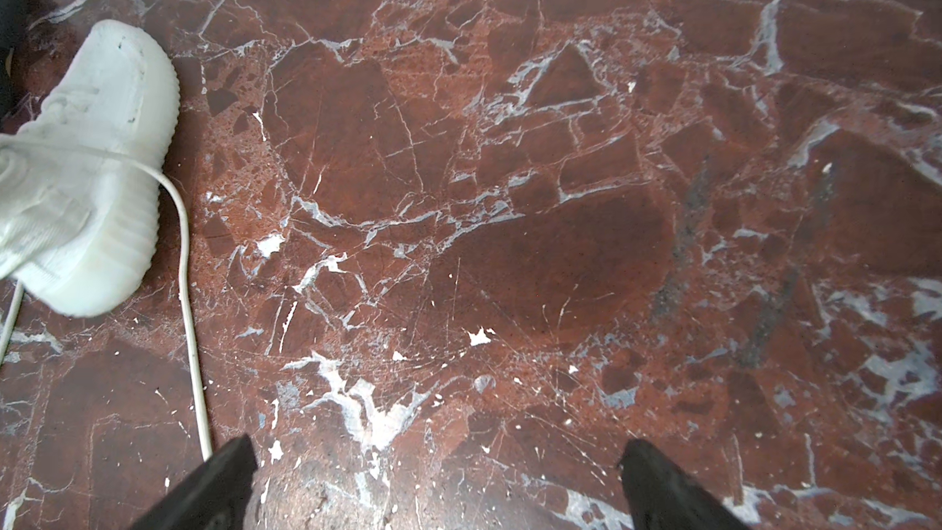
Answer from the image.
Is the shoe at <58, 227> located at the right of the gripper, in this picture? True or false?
false
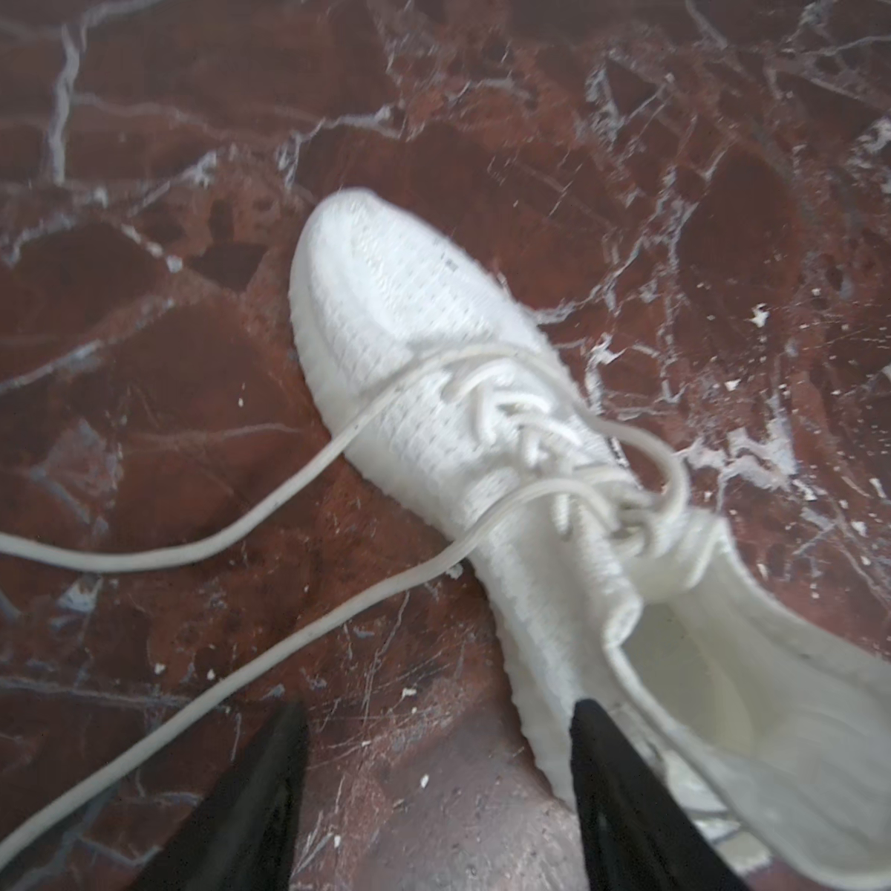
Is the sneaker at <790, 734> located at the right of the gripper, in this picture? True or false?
true
